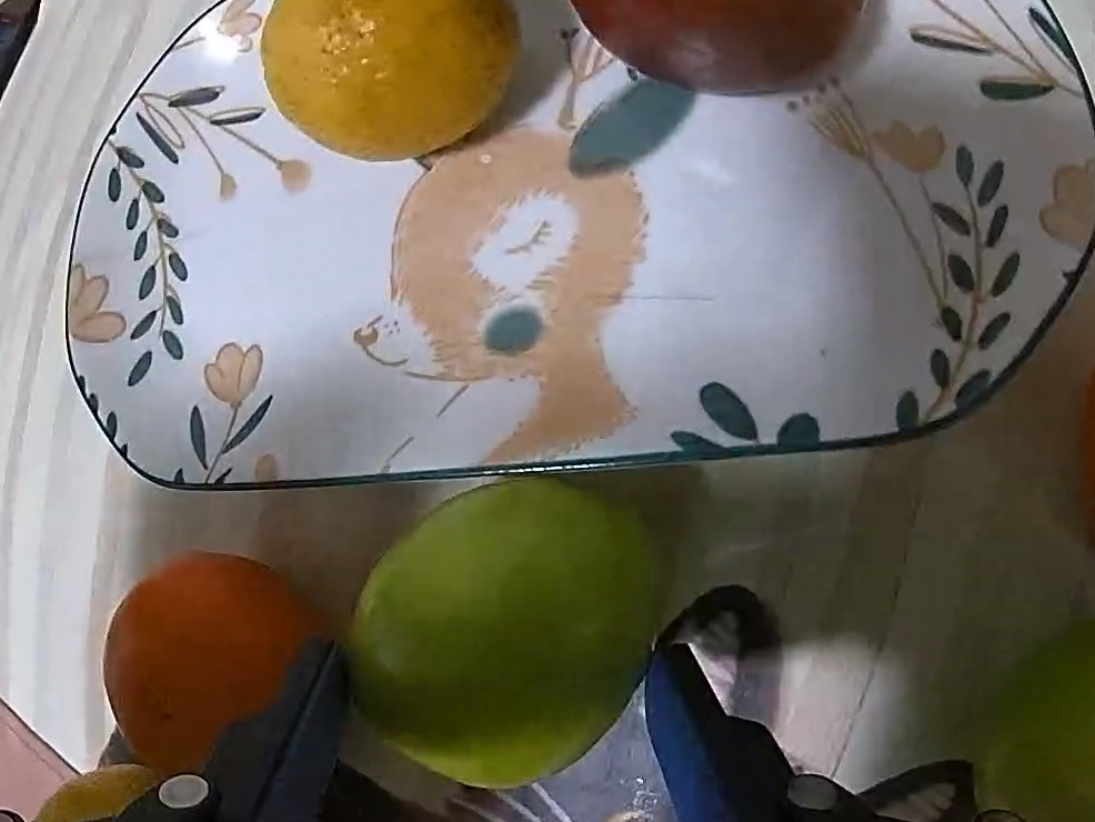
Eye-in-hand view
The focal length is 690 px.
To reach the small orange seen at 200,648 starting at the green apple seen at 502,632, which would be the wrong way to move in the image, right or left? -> right
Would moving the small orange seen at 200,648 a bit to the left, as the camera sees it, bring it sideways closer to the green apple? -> no
